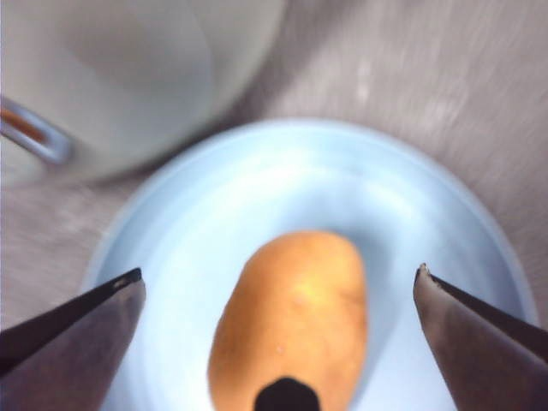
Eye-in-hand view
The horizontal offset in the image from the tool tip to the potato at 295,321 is 0.5 cm right.
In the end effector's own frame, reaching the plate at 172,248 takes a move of 5.8 cm left, 2.5 cm down and 6.9 cm forward.
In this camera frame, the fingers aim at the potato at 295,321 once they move down.
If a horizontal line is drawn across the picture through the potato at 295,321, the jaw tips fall above it.
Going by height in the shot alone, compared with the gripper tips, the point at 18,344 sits lower.
